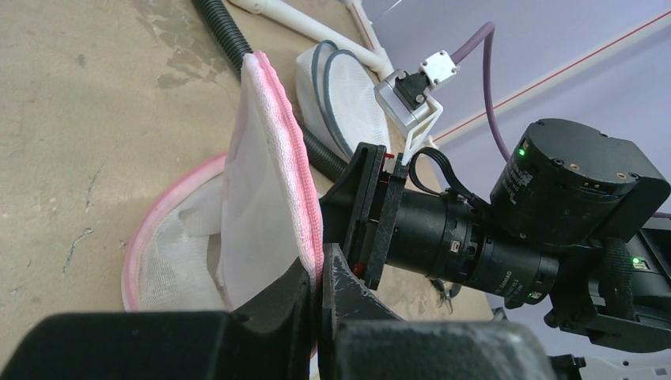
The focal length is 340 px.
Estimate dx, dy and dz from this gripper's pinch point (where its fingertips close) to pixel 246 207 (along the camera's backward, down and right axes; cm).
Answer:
(-1.5, -1.8, -3.7)

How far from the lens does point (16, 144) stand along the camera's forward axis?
189mm

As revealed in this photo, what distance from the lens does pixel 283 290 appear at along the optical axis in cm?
9.4

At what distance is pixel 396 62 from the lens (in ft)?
2.695

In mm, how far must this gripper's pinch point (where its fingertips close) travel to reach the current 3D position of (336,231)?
82

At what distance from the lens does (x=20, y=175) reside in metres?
0.185

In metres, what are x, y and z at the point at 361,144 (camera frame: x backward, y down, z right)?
(-0.212, -0.030, 0.013)

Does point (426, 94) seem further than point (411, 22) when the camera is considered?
No

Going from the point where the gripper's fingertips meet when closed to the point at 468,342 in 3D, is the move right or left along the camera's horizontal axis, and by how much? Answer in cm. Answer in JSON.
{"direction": "right", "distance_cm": 2.0}

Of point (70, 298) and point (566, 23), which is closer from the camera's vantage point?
point (70, 298)

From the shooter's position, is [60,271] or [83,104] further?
[83,104]

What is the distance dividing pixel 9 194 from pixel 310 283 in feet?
0.606

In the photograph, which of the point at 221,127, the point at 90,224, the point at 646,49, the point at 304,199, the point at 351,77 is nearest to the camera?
the point at 304,199

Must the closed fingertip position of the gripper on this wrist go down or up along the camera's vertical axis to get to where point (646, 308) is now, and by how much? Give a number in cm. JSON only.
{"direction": "down", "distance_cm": 4.1}

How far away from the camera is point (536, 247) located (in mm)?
195

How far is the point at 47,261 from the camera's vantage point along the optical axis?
0.179 m

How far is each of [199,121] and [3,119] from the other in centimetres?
12.7

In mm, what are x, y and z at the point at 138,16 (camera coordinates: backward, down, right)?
(-289, -152, -174)

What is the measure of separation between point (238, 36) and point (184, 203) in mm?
191

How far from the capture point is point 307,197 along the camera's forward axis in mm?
110

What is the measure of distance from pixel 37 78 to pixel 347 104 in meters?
0.292

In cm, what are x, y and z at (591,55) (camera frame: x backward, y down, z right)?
(-49.4, -20.2, 36.9)

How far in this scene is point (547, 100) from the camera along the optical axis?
638 millimetres

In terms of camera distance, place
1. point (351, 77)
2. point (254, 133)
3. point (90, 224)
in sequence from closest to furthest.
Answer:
point (254, 133) → point (90, 224) → point (351, 77)

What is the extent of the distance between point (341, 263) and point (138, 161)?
0.193m

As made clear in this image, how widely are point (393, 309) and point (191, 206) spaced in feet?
0.887

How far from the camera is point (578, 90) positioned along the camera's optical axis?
0.609 metres
